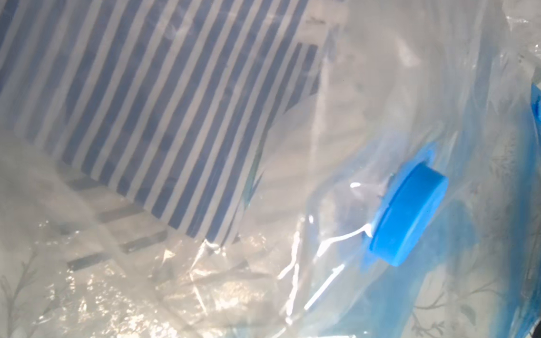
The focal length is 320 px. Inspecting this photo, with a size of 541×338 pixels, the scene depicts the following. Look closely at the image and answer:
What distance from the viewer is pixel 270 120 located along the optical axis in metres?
0.200

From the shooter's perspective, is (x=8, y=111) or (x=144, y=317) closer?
(x=8, y=111)

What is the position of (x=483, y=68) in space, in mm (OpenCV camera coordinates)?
(179, -79, 295)

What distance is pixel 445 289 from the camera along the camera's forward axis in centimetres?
26.6

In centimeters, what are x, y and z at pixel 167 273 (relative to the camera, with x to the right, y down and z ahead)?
(-5.9, 5.6, 17.4)

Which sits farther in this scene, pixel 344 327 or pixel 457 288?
pixel 457 288

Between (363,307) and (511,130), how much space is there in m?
0.207

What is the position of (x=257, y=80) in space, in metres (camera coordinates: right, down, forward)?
(-0.009, -0.050, 0.197)

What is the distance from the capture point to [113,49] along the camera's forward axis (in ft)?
0.549

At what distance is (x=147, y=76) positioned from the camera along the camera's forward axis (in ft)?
0.568

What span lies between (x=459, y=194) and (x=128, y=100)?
10.29 inches

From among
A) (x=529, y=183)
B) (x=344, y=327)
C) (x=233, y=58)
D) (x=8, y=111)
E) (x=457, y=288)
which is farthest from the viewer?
(x=529, y=183)

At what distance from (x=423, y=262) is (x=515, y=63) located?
193 mm

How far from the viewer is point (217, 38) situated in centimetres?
18.8

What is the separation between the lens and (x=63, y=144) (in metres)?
0.156

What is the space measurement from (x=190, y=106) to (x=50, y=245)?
3.97 inches

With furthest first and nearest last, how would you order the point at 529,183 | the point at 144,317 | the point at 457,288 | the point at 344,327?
the point at 529,183 > the point at 457,288 > the point at 344,327 > the point at 144,317

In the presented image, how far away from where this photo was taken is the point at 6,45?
0.148 metres

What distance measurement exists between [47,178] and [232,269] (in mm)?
111

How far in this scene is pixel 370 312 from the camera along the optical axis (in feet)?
0.766

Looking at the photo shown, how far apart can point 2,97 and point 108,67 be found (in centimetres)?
5.2

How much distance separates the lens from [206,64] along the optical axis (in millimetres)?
185

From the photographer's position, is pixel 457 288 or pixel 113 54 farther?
pixel 457 288
